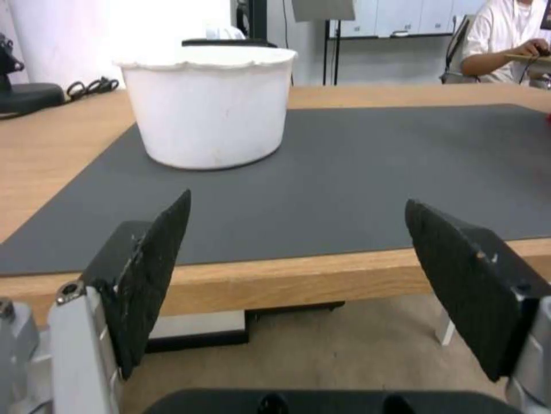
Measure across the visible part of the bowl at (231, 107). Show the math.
Actual span ≈ 18.9 cm
Edges: (132, 107), (286, 107)
Apparent span = 286 - 132 = 154 px
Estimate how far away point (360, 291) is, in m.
0.236
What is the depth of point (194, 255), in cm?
22.6
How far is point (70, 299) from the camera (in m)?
0.075
